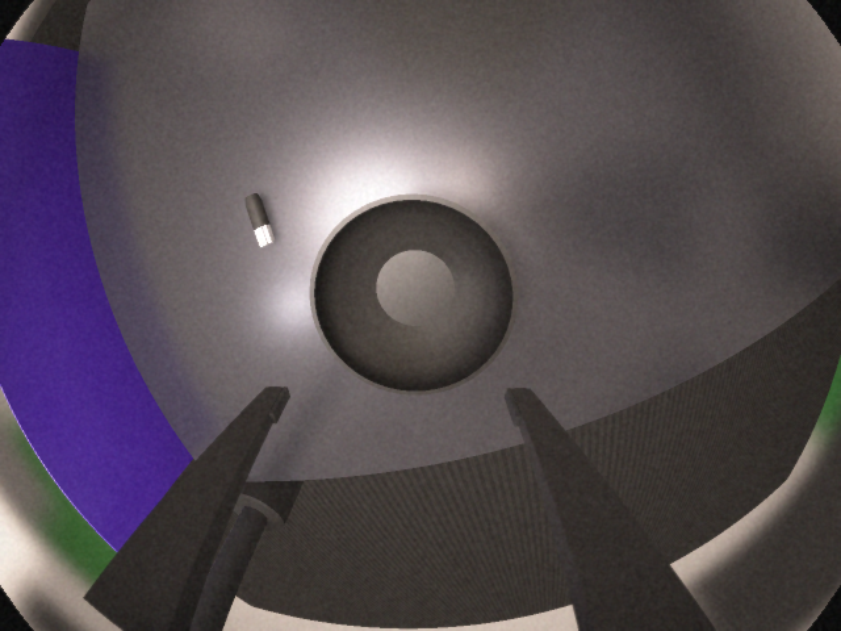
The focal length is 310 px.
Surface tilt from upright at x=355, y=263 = 54°
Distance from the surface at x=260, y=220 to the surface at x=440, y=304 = 0.155 meters
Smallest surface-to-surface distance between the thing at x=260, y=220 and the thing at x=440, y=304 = 0.057 meters
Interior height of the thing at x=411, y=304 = 0.038 meters
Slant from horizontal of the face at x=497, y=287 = 52°
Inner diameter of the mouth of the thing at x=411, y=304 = 0.130 meters
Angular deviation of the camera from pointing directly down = 20°
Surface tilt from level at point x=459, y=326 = 32°
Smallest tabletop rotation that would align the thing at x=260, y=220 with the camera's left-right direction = 72°
